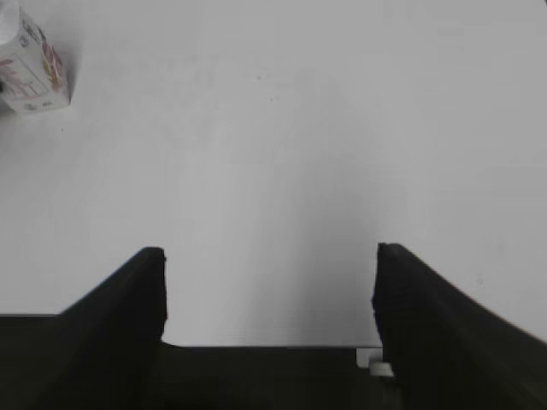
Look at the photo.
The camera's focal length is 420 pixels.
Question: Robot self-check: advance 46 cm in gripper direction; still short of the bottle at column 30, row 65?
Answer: no

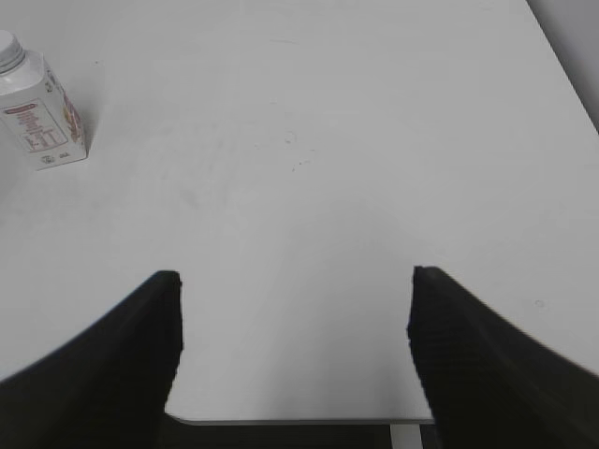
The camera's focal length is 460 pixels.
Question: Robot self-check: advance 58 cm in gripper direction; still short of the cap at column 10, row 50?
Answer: no

